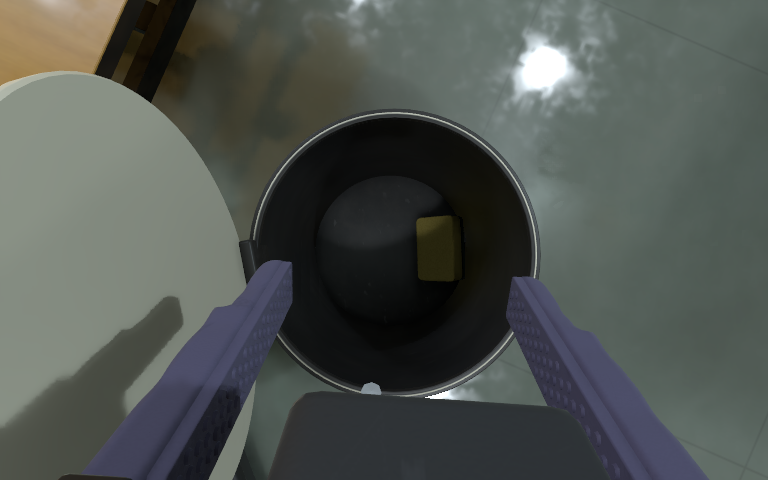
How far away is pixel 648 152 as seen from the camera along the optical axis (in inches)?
28.57

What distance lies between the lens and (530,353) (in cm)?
13.7

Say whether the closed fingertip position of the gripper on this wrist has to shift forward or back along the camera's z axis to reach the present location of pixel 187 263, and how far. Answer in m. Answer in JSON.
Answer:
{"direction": "forward", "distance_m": 0.112}

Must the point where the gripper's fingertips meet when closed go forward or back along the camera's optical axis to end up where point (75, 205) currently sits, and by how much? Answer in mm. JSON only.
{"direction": "forward", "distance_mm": 28}

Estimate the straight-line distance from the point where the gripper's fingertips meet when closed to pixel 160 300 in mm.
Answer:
150

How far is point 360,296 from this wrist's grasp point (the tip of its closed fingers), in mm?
536

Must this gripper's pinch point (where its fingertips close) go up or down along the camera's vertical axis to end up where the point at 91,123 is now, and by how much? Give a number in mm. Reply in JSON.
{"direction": "up", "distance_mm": 75}

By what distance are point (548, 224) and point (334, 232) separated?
345 mm

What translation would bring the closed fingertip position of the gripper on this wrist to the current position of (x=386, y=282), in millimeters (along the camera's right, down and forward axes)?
(-2, 48, 530)

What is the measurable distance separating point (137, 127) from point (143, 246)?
0.231ft

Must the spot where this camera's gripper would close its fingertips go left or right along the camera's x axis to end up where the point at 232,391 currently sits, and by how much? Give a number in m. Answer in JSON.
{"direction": "left", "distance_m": 0.041}

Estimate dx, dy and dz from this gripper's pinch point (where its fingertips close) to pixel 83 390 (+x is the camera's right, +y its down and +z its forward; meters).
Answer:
(-0.127, 0.042, 0.013)

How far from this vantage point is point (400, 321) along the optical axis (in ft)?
2.284

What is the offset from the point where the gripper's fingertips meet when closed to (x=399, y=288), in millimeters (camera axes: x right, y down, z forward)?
(18, 57, 529)

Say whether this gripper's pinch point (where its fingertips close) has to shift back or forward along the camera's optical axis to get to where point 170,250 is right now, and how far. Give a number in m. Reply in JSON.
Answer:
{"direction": "forward", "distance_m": 0.096}

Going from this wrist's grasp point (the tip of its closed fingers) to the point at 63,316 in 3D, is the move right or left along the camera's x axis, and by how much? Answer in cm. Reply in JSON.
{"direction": "left", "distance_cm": 13.3}

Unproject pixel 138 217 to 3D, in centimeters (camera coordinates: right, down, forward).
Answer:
(-13.1, -1.2, 23.9)

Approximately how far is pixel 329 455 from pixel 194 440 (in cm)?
5.8

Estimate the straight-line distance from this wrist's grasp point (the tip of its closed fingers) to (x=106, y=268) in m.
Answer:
0.140

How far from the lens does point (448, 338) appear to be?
507mm
